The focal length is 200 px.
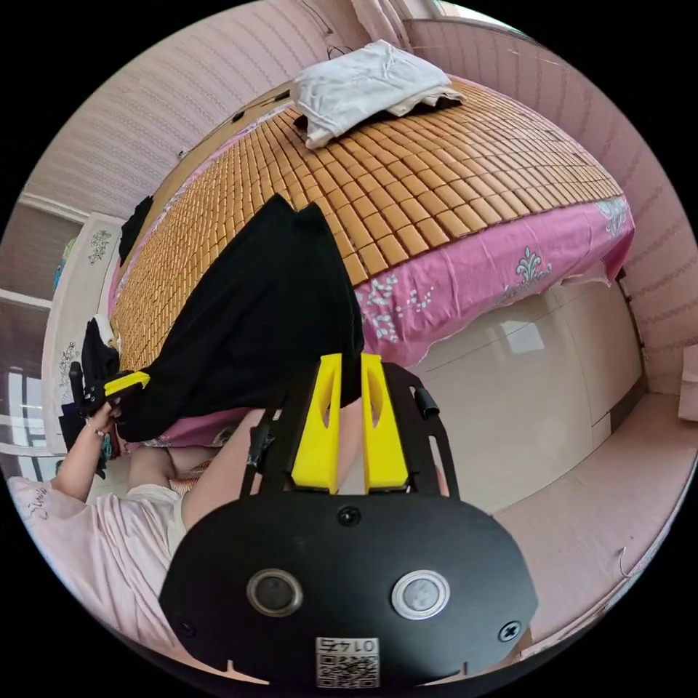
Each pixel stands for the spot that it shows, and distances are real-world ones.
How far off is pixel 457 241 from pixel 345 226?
0.461 feet

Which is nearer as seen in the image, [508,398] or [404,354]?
[404,354]

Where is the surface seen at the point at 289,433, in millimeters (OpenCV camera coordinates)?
(-22, 29, 71)

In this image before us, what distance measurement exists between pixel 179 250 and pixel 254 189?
1.187ft

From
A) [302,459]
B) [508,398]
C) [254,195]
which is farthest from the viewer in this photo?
[508,398]

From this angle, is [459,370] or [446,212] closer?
[446,212]

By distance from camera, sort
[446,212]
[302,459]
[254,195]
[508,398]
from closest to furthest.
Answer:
[302,459] < [446,212] < [254,195] < [508,398]

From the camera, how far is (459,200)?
0.179 meters

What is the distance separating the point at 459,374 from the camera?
2.084 ft

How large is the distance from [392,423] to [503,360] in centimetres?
71.7

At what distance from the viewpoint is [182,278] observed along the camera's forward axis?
16.47 inches

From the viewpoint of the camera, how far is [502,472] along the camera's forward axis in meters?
0.522

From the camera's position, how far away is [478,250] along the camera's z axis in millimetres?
177

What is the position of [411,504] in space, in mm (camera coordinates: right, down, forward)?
(17, 40, 45)

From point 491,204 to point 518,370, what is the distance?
611mm

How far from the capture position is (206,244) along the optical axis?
14.74 inches

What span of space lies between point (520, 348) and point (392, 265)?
65.4cm

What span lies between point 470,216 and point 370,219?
121 mm

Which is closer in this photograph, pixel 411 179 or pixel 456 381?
pixel 411 179

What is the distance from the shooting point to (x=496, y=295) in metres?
0.199

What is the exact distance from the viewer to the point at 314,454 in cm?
6.5

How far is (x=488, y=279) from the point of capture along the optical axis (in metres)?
0.188

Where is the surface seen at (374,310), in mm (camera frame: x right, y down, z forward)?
(28, -51, 221)
